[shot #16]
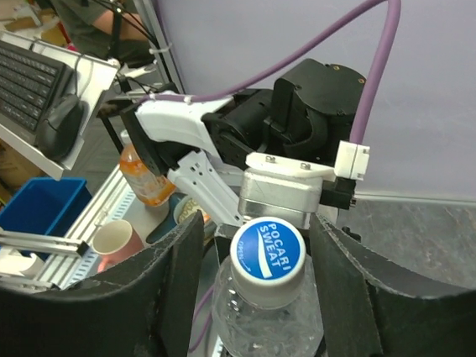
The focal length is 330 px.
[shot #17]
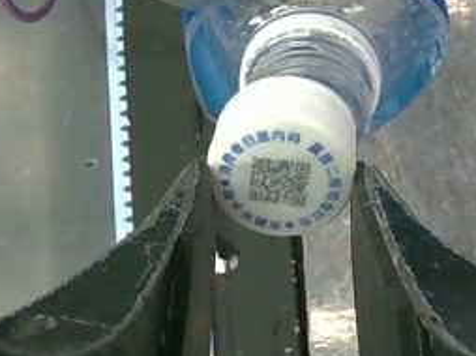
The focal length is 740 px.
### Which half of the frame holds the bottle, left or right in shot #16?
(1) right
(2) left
2

